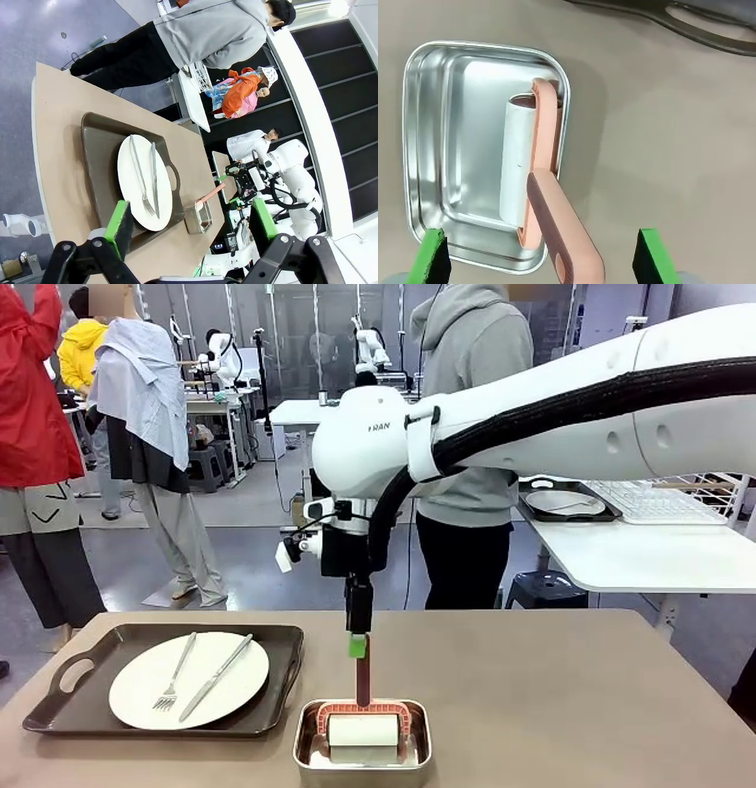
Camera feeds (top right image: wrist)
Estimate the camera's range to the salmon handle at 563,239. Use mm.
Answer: About 157mm from the camera.
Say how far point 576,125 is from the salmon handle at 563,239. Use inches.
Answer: My estimate is 5.5in.
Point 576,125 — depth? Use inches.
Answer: About 11.2in.
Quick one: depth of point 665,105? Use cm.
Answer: Around 27.0cm.
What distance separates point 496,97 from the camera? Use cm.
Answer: Roughly 28.5cm from the viewpoint.
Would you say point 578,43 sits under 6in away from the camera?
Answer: Nope.
